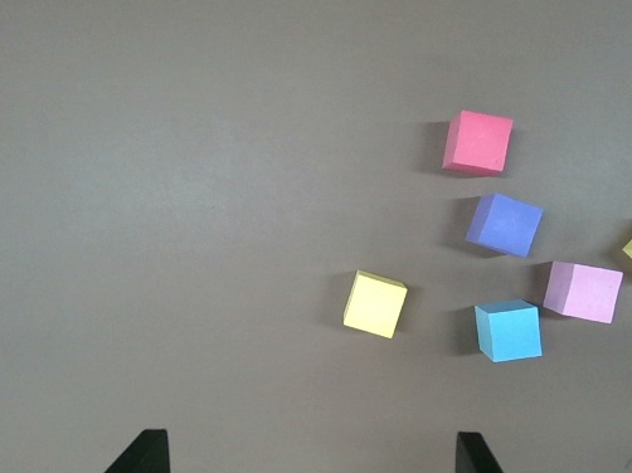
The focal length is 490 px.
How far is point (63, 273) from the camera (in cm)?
63.4
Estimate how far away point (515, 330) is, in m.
0.580
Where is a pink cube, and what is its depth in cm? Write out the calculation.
Location: (583, 292)
Opposite edges: (578, 317), (587, 266)
Size in the image = sqrt((587 - 578)^2 + (317 - 266)^2) = 52 px
Real size: about 6.3 cm
Depth = focal length * real size / size in the image = 490 * 6.3 / 52 = 59.4 cm
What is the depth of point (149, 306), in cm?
63.9
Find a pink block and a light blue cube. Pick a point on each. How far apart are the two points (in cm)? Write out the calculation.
Pink block: pixel (477, 144), depth: about 55.8 cm
Light blue cube: pixel (507, 326), depth: about 57.9 cm
Difference in the image plane: about 21.5 cm
Depth difference = 57.9 - 55.8 = 2.1 cm
Straight-line distance = sqrt(difference in the image plane^2 + depth difference^2) = sqrt(21.5^2 + 2.1^2) = 21.6 cm
